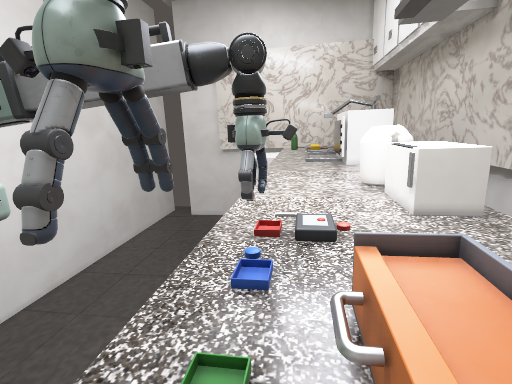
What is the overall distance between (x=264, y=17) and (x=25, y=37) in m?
2.341

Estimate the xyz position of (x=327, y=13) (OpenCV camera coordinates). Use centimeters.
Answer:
(79.9, -199.4, 315.4)

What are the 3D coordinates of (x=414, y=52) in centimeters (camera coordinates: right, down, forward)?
(133.9, -117.9, 238.5)

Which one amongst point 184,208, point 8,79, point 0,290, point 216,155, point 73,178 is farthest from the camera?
point 184,208

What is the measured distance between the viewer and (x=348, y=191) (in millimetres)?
1068

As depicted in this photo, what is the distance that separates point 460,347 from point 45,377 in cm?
184.6

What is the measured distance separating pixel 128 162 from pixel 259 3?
7.689 feet

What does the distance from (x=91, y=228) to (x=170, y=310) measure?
8.452 ft

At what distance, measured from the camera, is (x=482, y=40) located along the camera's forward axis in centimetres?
161.1

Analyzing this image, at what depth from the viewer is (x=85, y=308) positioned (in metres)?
1.921

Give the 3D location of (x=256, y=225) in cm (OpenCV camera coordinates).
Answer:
(0.1, 8.1, 68.2)

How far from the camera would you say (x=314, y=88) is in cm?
329.3

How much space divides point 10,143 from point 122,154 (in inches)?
46.17

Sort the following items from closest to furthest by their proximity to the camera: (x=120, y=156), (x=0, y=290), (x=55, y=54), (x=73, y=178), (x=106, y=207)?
(x=55, y=54), (x=0, y=290), (x=73, y=178), (x=106, y=207), (x=120, y=156)

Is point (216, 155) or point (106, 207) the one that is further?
point (216, 155)

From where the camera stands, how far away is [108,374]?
29.8 centimetres

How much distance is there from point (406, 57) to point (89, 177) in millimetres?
3066

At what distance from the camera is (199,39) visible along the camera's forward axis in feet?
11.265

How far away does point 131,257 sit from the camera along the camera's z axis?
8.796 ft

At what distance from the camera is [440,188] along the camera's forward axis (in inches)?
28.93

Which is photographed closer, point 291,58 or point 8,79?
point 8,79

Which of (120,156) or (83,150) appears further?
(120,156)

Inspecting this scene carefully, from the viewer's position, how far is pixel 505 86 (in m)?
1.429
